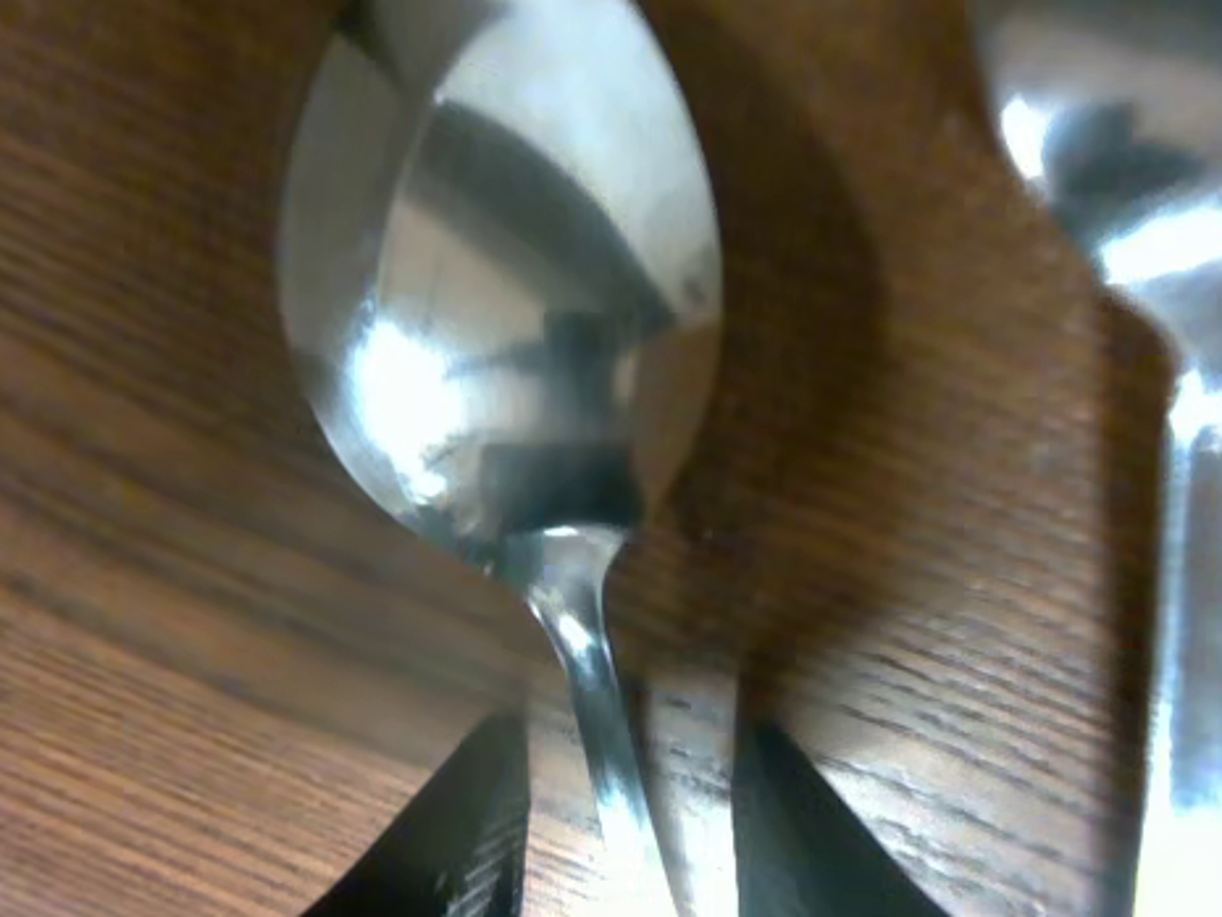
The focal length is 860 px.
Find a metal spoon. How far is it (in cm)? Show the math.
Position in the image: (503, 248)
Edge pixels: (332, 446), (687, 446)
Size in the image = 687 − 332 = 355 px
Actual size ≈ 3.8 cm
Distance from the camera = focal length × actual size ÷ size in the image = 860 × 3.8 ÷ 355 = 9.2 cm
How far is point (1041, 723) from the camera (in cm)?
9.5
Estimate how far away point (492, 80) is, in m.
0.08
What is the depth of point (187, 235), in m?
0.09
